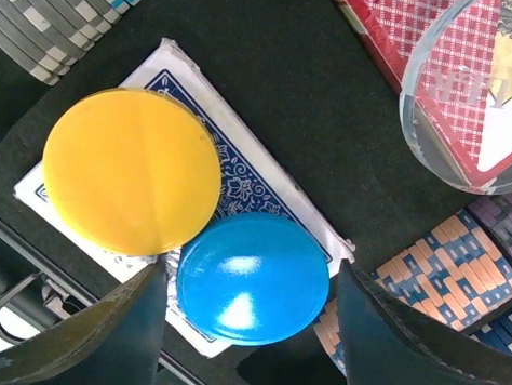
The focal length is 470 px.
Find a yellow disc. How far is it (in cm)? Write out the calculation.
Location: (132, 161)
Endpoints: (44, 171), (219, 171)
Size in pixels = 219 - 44 = 175 px
Actual size ≈ 4.8 cm
Distance from the camera = focal length · actual size / size in pixels = 470 · 4.8 / 175 = 12.9 cm
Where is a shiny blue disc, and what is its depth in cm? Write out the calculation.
Location: (253, 268)
Endpoints: (176, 279), (327, 279)
Size in pixels = 327 - 176 = 151 px
Actual size ≈ 4.8 cm
Distance from the camera = focal length · actual size / size in pixels = 470 · 4.8 / 151 = 14.9 cm
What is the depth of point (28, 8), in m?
0.109
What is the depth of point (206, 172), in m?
0.132
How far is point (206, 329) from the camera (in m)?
0.155
